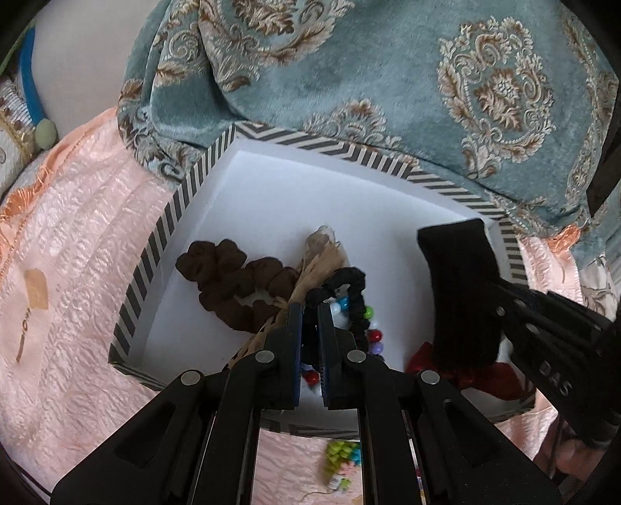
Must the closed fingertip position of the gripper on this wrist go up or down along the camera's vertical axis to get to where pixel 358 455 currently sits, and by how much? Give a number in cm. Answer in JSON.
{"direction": "down", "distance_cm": 8.9}

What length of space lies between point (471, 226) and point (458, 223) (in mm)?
10

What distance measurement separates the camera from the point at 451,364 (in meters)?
0.127

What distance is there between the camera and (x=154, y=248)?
135 mm

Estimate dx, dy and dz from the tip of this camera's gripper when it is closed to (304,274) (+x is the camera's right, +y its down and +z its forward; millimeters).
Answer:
(-2, -23, 11)

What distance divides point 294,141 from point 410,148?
13.0 centimetres

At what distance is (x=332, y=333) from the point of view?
0.093 m

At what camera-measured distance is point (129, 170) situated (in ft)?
0.661

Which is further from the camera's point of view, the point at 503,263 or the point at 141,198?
the point at 503,263

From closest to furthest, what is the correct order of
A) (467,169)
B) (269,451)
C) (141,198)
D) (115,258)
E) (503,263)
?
(269,451) < (115,258) < (141,198) < (503,263) < (467,169)

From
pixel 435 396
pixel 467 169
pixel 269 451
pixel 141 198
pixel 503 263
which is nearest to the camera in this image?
pixel 435 396

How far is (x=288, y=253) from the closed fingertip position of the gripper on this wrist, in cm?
6.3

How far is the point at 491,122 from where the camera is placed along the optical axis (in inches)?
7.91

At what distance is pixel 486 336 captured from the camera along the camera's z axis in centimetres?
11.7

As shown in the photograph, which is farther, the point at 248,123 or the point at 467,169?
the point at 467,169

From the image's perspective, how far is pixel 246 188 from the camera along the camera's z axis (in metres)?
0.205

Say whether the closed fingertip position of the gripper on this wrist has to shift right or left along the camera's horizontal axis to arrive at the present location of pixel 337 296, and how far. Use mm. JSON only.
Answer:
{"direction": "right", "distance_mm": 21}

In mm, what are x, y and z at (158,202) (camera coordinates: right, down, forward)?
(-137, -48, 187)

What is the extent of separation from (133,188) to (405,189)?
28.5cm

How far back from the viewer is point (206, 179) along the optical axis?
0.184 metres

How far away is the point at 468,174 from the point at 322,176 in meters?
0.195

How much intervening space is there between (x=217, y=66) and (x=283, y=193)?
0.523 ft

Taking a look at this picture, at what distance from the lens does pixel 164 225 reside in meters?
0.144

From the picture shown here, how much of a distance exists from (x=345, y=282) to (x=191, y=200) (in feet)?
0.430

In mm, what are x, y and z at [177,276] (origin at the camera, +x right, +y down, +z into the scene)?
(-94, 16, 155)

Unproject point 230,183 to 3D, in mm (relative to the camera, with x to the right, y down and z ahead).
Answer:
(-71, -65, 205)

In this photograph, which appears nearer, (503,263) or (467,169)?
(503,263)
